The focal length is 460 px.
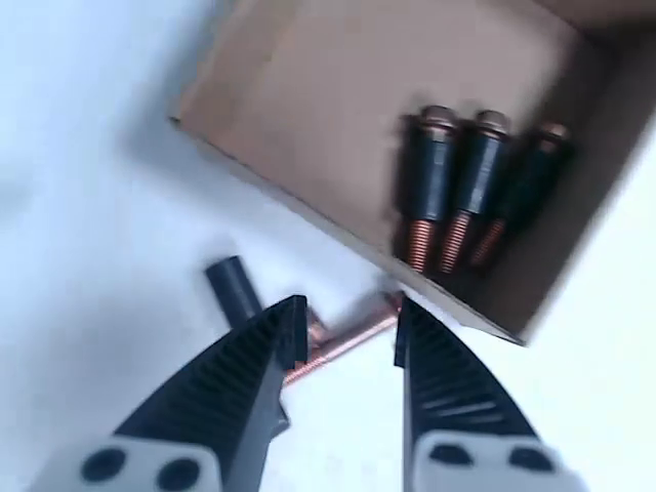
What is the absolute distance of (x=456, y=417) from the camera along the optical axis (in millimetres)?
87

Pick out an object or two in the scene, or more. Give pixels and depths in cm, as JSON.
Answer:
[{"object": "bare black sleeve", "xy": [233, 289], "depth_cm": 19.8}, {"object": "cardboard box", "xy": [306, 103], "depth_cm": 21.8}, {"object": "white table", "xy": [93, 185], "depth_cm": 21.4}, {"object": "loose copper bolt", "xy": [346, 336], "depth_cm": 20.9}]

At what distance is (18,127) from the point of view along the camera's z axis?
0.213 metres

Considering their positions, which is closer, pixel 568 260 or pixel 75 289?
pixel 568 260

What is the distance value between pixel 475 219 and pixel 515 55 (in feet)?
0.280

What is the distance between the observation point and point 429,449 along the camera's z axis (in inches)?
3.06

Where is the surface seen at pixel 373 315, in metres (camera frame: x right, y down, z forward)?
(0.017, 0.032, 0.214)

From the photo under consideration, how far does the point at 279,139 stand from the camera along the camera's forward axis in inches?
8.50

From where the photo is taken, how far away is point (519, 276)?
0.618 feet

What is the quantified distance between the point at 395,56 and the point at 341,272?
0.348 ft

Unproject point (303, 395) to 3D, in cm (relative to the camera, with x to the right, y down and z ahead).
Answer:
(-1.6, 6.9, 21.4)

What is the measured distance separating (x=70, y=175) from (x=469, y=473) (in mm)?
212

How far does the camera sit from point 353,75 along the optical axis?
22.0cm

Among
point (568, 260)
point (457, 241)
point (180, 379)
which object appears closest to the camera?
point (180, 379)

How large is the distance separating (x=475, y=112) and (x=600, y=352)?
131mm

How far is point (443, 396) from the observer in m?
0.094

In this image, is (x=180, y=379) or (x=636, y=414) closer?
(x=180, y=379)

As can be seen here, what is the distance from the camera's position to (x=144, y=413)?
0.085 meters
